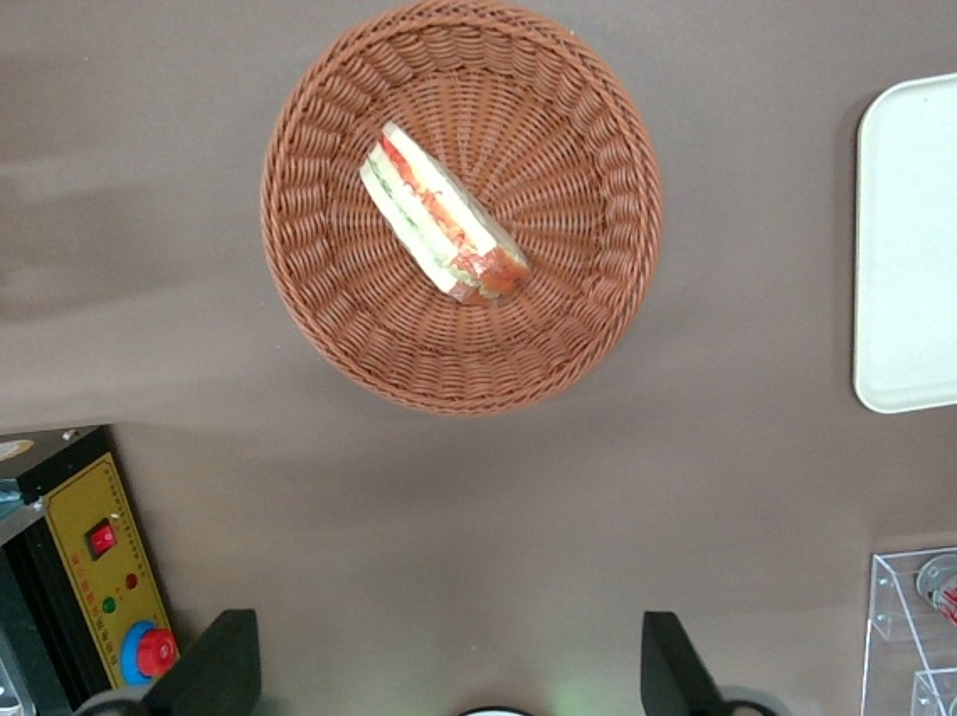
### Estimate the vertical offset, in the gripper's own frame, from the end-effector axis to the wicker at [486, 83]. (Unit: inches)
9.4 inches up

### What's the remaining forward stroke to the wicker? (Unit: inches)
~14.2 inches

